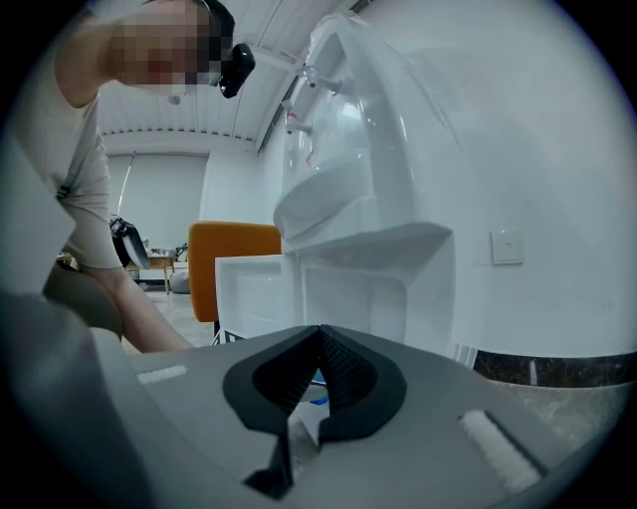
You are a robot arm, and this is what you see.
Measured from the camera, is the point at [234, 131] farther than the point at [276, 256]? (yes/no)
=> yes
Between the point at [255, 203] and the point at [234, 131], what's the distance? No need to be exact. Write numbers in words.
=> one hundred forty-seven centimetres
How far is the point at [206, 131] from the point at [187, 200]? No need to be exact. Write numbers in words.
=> one hundred thirty-four centimetres
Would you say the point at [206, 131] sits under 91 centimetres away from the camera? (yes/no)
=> no
